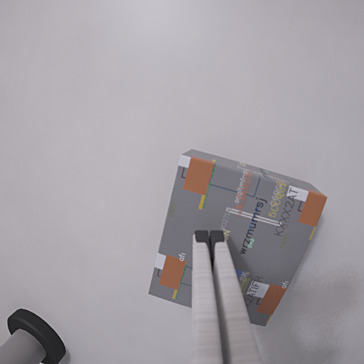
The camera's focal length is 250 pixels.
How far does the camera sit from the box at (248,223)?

5.2 inches.

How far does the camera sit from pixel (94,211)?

7.6 inches.

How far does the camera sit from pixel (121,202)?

7.4 inches.

